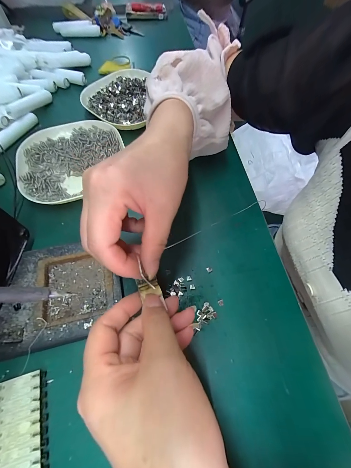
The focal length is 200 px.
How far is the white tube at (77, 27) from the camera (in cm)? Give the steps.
Edge pixels: (53, 29), (100, 28)
Real size ≈ 10.8 cm
Apparent size = √((100 − 53)² + (29 − 28)²) = 47 px
Depth = focal length × real size / apparent size = 200 × 10.8 / 47 = 46.0 cm
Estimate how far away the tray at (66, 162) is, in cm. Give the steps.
Edge pixels: (17, 149), (123, 148)
Real size ≈ 14.9 cm
Apparent size = √((123 − 17)² + (149 − 148)²) = 106 px
Depth = focal length × real size / apparent size = 200 × 14.9 / 106 = 28.1 cm
